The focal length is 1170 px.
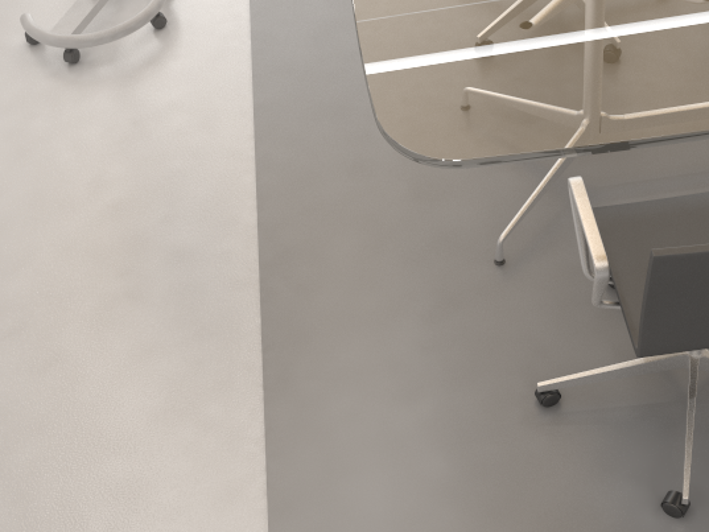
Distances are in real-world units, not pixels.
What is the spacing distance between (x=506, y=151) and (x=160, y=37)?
79.7 inches

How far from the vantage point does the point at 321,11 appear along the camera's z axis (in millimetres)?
4120

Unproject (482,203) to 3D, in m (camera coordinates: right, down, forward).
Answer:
(0.37, -0.18, 3.40)

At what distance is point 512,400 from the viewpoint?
2.93 meters

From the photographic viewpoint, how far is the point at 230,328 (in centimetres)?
321

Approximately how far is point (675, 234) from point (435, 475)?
2.63ft

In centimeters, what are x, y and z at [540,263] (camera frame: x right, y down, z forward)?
(51, -1, 322)

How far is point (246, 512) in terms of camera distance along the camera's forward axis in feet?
9.24

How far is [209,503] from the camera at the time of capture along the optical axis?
2847mm

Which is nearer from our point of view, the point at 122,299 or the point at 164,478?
the point at 164,478

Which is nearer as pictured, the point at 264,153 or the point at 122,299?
the point at 122,299

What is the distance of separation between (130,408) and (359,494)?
0.68 meters

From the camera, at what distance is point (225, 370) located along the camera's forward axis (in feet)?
10.2

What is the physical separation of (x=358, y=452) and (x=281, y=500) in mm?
223

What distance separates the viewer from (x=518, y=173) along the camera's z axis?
3460mm

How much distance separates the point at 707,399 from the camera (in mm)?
2862

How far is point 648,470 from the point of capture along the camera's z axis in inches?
108

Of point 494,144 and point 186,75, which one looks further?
point 186,75

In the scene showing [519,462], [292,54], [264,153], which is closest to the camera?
[519,462]

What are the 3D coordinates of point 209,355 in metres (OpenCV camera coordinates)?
(-0.39, 0.24, 3.15)

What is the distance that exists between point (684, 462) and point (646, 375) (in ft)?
1.05

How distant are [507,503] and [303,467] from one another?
506 mm

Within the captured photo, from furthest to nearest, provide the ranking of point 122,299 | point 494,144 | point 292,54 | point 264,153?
point 292,54, point 264,153, point 122,299, point 494,144
